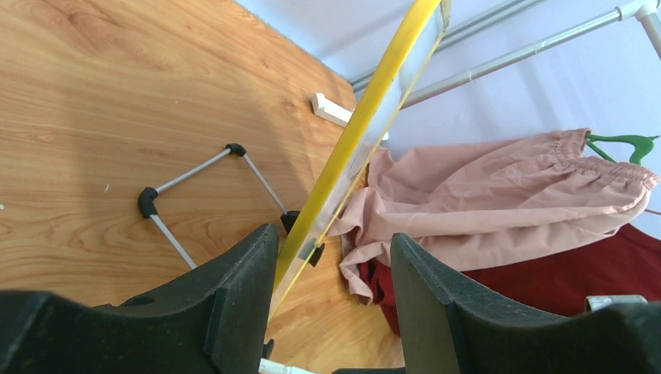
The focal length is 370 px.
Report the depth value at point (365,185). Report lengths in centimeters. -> 74.8 cm
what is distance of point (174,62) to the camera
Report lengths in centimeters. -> 37.2 cm
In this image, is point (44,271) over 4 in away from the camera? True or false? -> true
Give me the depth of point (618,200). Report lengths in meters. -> 0.448 m
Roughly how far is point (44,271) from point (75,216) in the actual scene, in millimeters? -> 40 mm
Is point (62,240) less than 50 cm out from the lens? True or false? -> true
